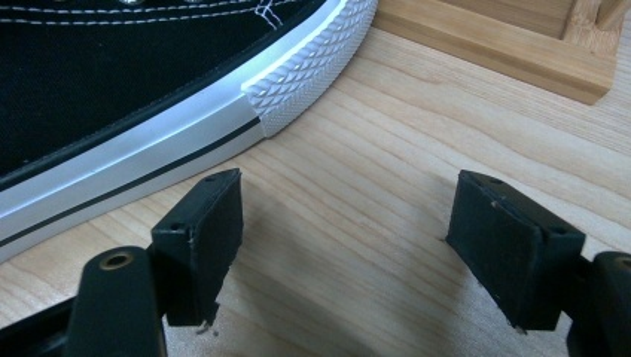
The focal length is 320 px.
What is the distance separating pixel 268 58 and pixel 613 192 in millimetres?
129

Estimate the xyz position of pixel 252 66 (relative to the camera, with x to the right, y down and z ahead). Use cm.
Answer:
(-1.8, -3.4, 9.5)

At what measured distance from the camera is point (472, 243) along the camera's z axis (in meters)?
0.082

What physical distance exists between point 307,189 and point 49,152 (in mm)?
75

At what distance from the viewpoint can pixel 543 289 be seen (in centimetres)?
6.4

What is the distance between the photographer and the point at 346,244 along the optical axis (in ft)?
0.350

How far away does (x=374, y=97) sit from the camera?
13.6cm

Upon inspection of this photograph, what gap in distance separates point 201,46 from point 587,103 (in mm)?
149

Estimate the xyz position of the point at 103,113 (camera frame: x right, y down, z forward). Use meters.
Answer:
(-0.057, -0.018, 0.087)

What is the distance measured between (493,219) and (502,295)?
17 mm

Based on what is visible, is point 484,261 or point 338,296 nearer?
point 484,261

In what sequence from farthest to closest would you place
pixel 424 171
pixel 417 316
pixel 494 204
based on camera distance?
pixel 424 171 → pixel 417 316 → pixel 494 204

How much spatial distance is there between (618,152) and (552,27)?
66 mm

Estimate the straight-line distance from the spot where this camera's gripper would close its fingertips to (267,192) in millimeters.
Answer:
26

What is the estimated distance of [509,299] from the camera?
0.225 feet

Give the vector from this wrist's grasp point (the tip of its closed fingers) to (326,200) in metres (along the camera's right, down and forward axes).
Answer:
(-0.005, -0.001, 0.002)

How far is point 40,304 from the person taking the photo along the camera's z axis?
0.101 metres

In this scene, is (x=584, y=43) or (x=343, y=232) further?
(x=584, y=43)

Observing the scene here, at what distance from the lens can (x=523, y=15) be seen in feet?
0.503

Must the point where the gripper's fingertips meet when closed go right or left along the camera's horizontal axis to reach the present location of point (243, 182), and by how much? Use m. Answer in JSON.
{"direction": "left", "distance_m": 0.035}

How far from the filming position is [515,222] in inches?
2.64

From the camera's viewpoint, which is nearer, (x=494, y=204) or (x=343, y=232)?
(x=494, y=204)

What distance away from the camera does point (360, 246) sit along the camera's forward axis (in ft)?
0.349

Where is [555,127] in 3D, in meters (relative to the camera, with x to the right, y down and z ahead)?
(0.097, -0.021, 0.128)

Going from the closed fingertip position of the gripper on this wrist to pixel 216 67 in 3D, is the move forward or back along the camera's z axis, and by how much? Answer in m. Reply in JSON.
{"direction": "back", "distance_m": 0.019}

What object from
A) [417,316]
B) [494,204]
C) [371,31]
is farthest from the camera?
[371,31]

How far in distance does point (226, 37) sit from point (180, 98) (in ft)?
0.075
